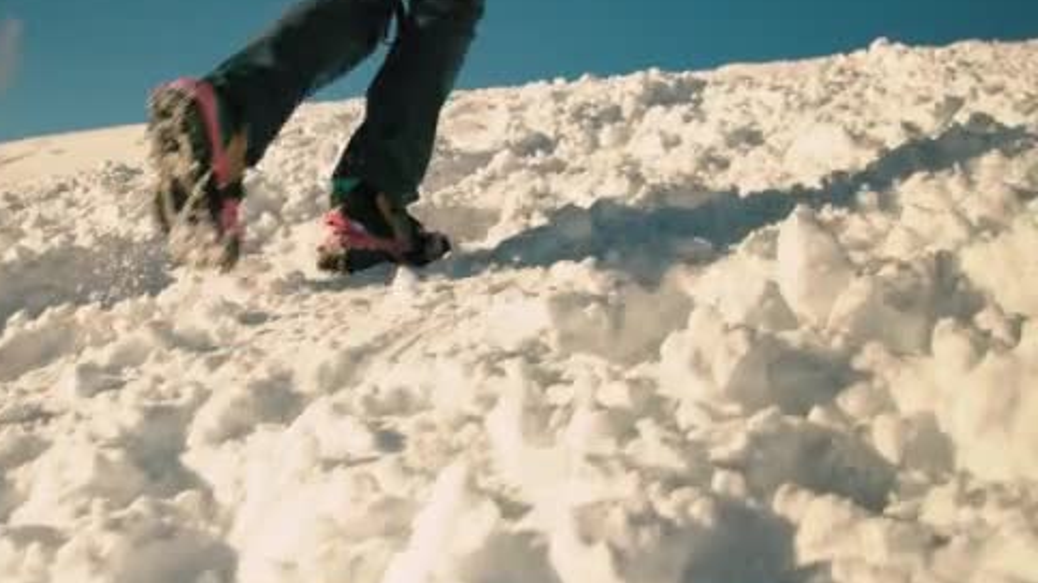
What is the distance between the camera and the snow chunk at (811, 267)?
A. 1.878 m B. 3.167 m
A
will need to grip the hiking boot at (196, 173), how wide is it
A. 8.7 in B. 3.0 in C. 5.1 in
C
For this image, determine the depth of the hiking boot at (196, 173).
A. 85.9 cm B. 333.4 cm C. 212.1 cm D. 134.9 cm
C
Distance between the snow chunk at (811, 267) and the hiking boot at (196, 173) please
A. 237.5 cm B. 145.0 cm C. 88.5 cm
C
